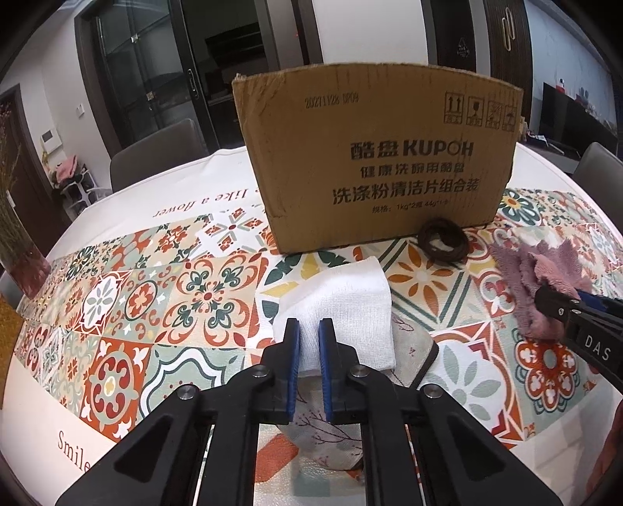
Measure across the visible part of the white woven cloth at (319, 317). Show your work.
Physical size ~ 7.0 cm
Opposite edges: (274, 321), (391, 312)
Size in pixels = sqrt((391 - 274)**2 + (321 - 312)**2) = 117 px
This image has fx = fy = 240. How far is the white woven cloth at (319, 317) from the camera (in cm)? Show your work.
Depth = focal length * physical size / size in pixels = 240 * 7.0 / 117 = 14.4 cm
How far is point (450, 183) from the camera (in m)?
0.165
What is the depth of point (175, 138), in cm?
52.8
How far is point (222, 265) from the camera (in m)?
0.224
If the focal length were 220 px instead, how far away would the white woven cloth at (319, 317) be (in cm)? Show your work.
Depth = focal length * physical size / size in pixels = 220 * 7.0 / 117 = 13.2 cm
